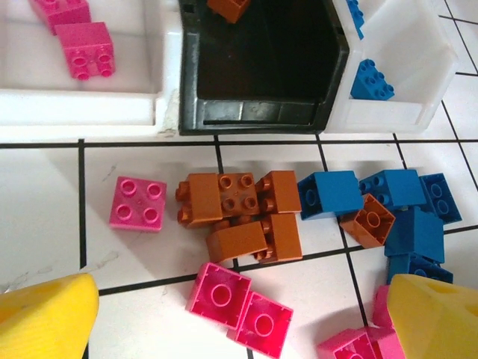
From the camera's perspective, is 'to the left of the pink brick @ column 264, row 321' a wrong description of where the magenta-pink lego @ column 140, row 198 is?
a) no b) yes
a) no
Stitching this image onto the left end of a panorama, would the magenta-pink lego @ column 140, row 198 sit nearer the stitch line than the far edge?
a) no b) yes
a) no
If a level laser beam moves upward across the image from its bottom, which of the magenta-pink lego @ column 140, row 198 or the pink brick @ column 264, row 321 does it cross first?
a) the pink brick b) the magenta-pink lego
a) the pink brick
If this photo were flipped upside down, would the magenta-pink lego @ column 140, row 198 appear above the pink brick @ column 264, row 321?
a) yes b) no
b) no
